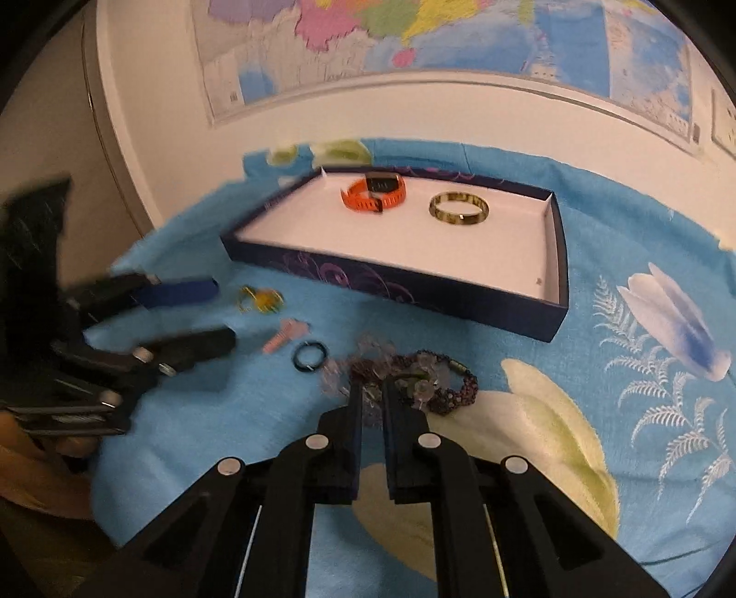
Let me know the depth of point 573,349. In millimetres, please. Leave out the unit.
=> 143
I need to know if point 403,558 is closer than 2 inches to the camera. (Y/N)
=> N.
